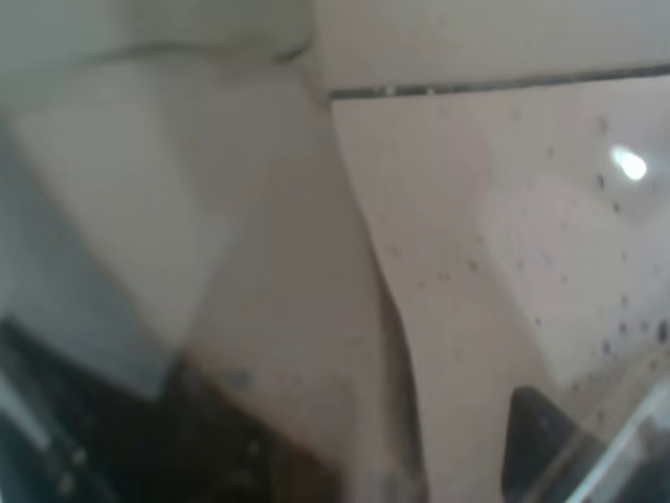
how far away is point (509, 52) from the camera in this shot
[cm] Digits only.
29.5
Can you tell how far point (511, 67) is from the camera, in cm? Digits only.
29.5
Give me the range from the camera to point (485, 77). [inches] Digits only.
11.4
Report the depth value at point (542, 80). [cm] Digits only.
29.8
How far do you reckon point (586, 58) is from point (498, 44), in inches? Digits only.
1.8
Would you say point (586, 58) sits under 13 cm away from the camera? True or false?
False
